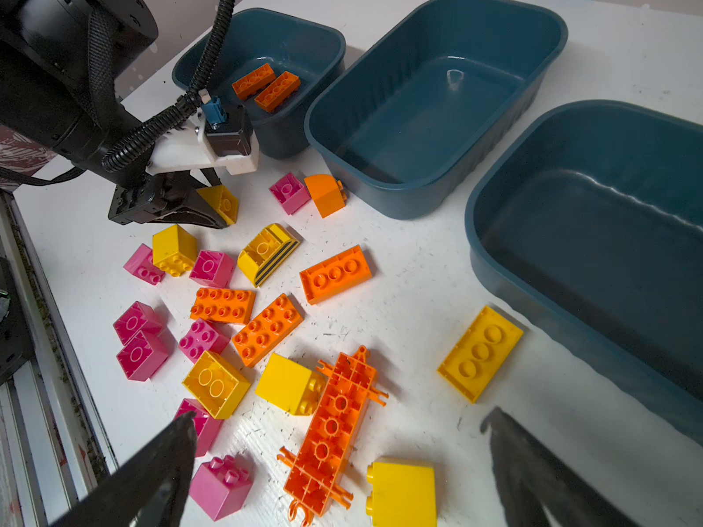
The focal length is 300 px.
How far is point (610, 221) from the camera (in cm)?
24.4
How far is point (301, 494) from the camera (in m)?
0.20
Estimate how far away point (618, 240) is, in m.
0.24
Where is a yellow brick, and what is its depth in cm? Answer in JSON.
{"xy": [402, 490], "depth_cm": 18.4}
